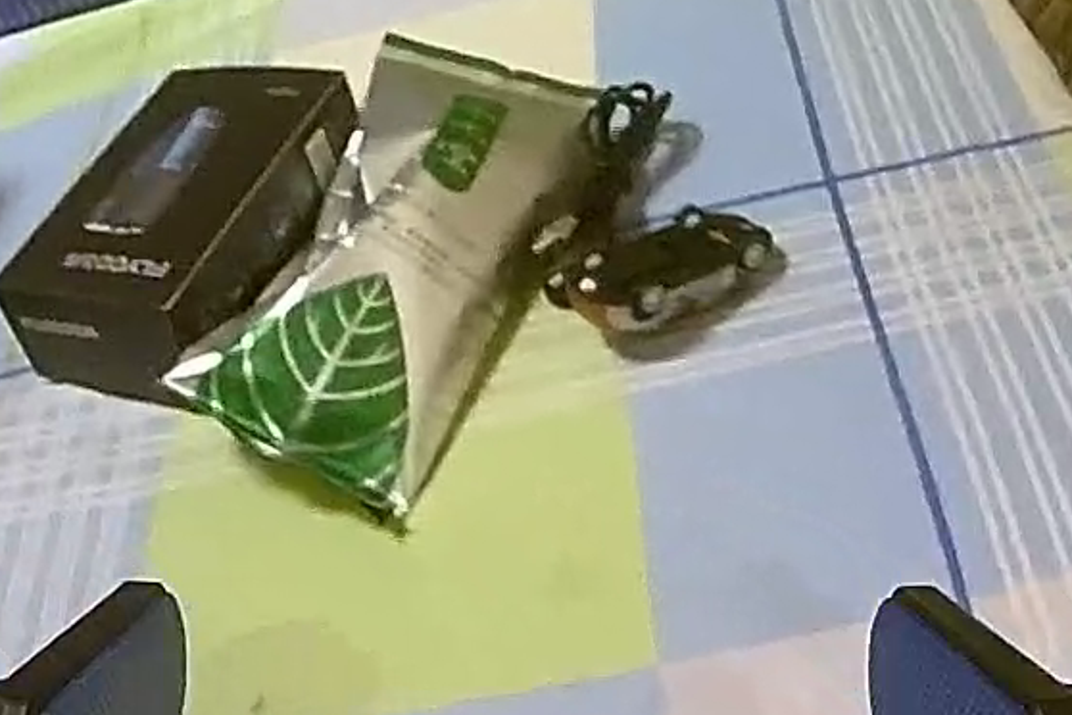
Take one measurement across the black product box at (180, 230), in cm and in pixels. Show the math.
Actual size ≈ 14.1 cm
Opposite edges: (61, 383), (307, 70)
Size in pixels = √((307 - 61)² + (383 - 70)²) = 398 px
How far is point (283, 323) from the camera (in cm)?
41.5
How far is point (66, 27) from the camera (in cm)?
70.0
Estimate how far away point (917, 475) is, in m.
0.362
